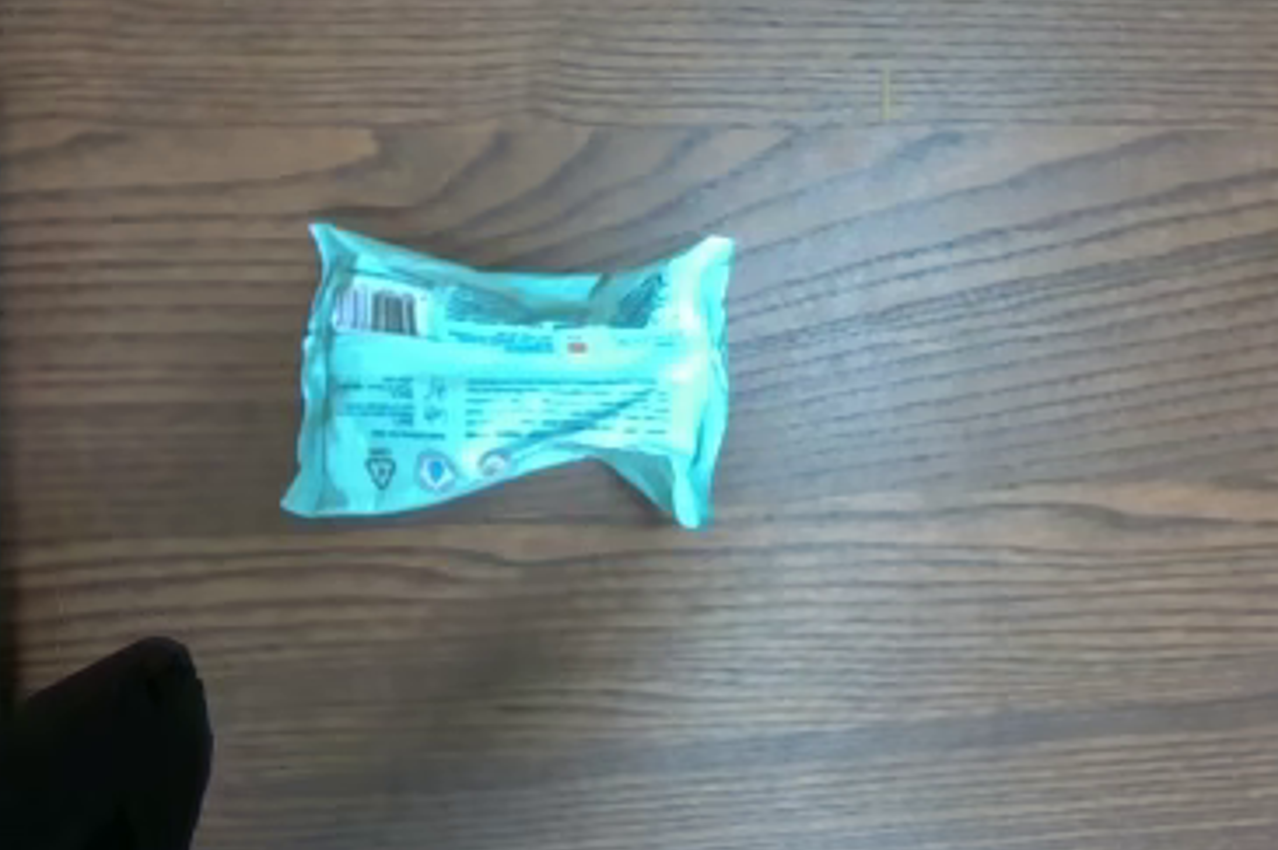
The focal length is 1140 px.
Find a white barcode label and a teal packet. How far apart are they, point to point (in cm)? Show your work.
White barcode label: at (376, 306), depth ≈ 32.1 cm
Teal packet: at (484, 376), depth ≈ 31.9 cm
Gap in the image plane ≈ 3.7 cm
Depth gap = 32.1 - 31.9 = 0.2 cm
Total distance = √(gap in the image plane² + depth gap²) = √(3.7² + 0.2²) = 3.7 cm
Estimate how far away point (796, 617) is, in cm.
35.9
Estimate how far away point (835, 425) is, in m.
0.365
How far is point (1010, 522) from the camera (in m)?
0.372
